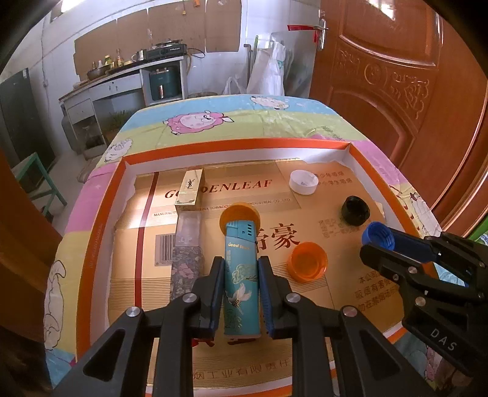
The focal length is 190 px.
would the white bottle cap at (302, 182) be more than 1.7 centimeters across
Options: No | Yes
Yes
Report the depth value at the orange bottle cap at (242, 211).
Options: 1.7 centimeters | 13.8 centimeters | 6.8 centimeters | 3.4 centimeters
13.8 centimeters
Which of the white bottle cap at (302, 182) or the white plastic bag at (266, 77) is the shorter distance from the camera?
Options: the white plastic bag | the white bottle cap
the white bottle cap
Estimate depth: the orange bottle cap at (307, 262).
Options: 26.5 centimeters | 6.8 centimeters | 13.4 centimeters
13.4 centimeters
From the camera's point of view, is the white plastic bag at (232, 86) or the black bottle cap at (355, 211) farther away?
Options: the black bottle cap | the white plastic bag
the white plastic bag
